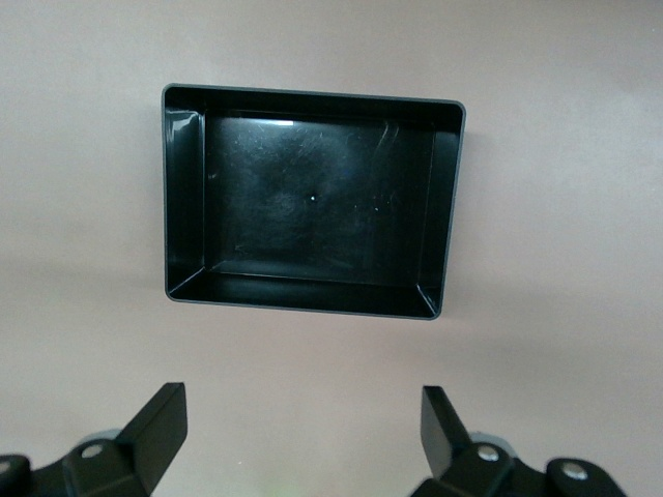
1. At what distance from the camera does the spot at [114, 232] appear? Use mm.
565 mm
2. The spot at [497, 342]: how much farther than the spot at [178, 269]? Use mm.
75 mm
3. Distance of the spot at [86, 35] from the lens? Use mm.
517 mm
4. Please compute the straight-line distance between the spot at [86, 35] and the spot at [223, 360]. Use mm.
477 mm
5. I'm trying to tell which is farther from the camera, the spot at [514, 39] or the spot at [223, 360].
The spot at [223, 360]
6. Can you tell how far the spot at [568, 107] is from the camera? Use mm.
508 mm
